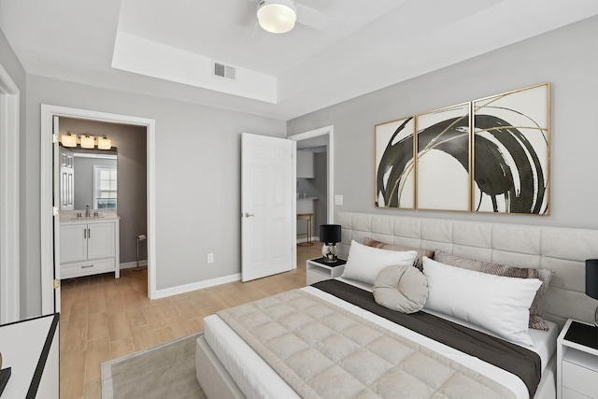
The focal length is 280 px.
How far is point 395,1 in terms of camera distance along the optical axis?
6.92 feet

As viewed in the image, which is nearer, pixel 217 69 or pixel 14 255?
pixel 14 255

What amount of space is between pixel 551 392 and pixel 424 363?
0.84 meters

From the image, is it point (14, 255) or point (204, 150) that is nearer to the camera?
point (14, 255)

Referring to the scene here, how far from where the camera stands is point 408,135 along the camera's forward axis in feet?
9.21

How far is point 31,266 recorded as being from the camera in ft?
8.68

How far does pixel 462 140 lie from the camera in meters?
2.40

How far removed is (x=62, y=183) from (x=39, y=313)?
219 cm

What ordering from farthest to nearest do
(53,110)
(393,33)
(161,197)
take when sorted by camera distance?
(161,197) > (53,110) > (393,33)

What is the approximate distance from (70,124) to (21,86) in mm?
1754

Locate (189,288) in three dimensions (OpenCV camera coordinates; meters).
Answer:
(-1.40, 1.13, 3.60)

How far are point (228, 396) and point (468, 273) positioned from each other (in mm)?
1623

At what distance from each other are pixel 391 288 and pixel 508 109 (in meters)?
1.61

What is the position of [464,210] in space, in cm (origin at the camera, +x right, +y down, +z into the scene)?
(140, 9, 239)

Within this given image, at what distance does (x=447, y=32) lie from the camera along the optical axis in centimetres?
198

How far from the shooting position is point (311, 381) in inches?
48.6

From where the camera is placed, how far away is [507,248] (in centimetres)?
207

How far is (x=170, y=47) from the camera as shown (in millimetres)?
2842

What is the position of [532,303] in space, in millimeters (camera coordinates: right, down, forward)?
(1413, 629, 1713)

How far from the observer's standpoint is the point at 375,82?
9.54 ft

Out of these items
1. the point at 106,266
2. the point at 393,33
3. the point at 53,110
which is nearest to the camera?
the point at 393,33

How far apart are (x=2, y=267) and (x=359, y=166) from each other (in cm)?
335

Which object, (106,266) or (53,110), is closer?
(53,110)
